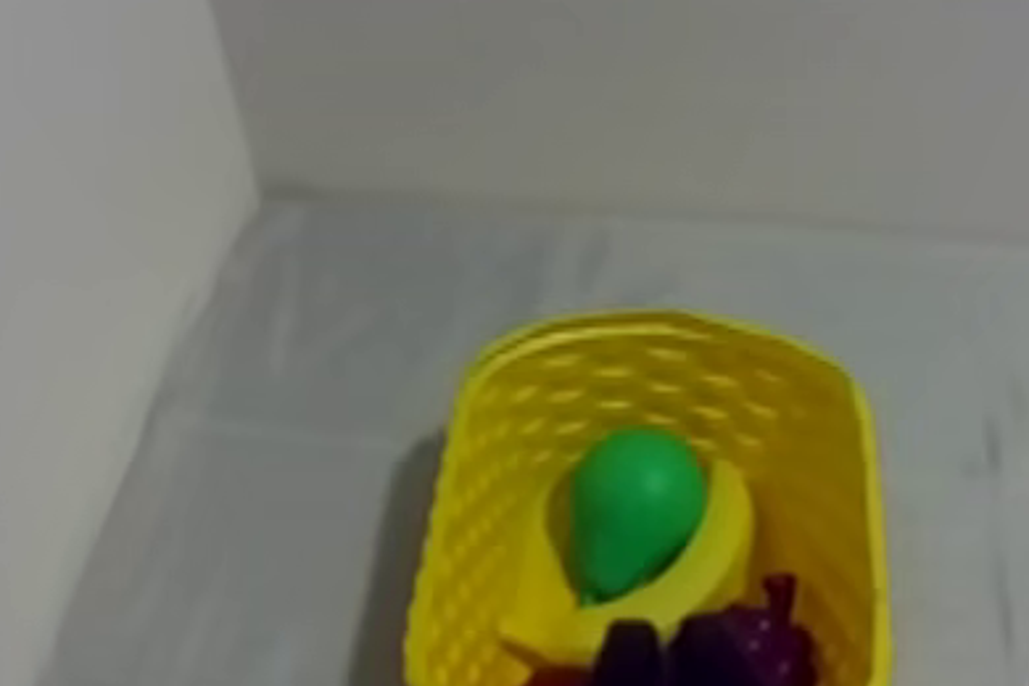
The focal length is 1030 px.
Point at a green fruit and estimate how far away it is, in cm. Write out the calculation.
Location: (639, 476)
Edges: (639, 428), (639, 584)
Size in pixels = 584 − 428 = 156 px
True size ≈ 7.6 cm
Distance from the camera = focal length × true size ÷ size in pixels = 1030 × 7.6 ÷ 156 = 50.2 cm
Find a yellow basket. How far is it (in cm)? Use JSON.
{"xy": [695, 375], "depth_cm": 50.5}
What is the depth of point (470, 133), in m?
0.676
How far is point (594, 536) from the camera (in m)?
0.489
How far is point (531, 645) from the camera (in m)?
0.468
